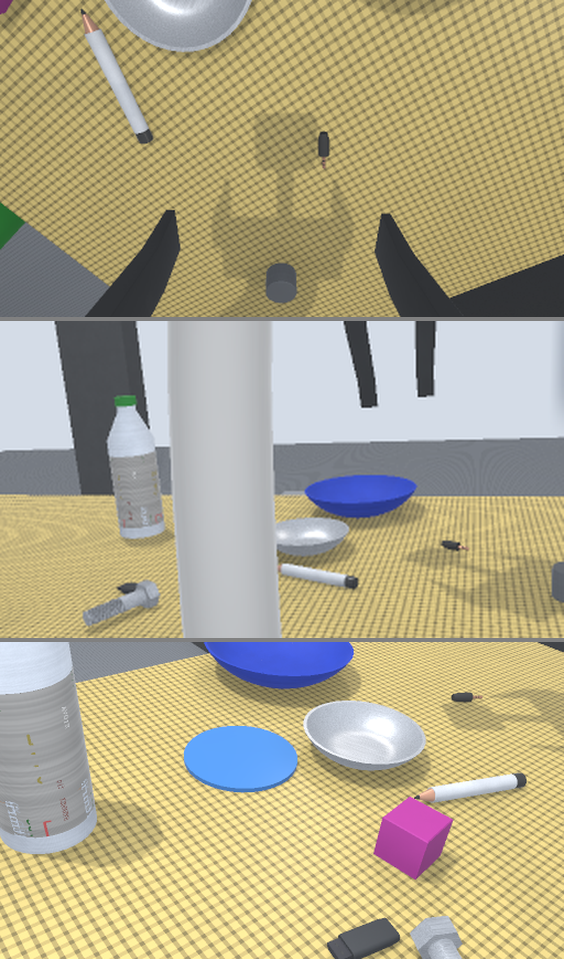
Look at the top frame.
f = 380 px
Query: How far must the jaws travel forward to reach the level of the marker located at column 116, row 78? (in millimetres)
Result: roughly 168 millimetres
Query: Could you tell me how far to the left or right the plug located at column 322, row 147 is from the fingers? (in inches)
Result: right: 1.5 inches
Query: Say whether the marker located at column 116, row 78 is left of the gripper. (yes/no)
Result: yes
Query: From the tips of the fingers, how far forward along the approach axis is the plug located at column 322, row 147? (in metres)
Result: roughly 0.174 metres
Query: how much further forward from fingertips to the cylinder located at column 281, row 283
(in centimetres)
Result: roughly 16.5 centimetres
